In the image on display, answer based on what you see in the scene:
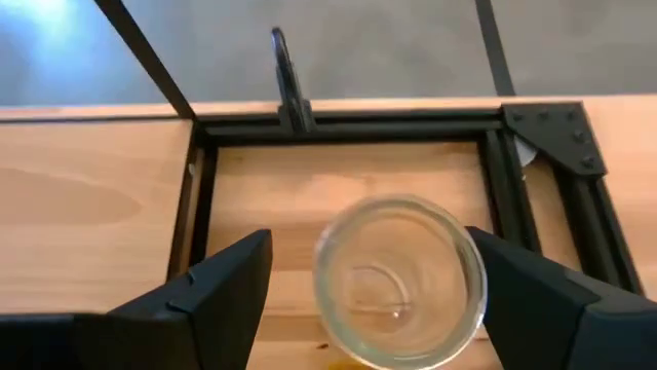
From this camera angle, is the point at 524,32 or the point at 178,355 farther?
the point at 524,32

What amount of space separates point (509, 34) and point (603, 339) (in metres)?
1.655

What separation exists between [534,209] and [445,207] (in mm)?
63

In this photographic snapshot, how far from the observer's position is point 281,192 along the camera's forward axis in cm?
24.9

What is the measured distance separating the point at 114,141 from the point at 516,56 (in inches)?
60.28

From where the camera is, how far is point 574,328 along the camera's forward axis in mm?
61

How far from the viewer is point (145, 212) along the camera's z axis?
0.652 feet

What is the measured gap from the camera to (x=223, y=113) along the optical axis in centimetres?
25.7

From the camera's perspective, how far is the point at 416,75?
132.9 cm

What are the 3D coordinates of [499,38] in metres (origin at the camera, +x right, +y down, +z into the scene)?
(0.697, -0.621, 1.392)

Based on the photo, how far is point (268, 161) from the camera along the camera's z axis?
25.8 cm

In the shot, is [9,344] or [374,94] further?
[374,94]

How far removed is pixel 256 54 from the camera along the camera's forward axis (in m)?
1.392

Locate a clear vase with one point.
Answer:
(398, 278)

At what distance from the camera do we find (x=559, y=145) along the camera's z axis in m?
0.234

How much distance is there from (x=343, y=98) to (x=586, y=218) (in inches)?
45.13

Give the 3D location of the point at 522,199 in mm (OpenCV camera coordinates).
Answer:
(127, 9, 224)

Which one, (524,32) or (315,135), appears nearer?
(315,135)
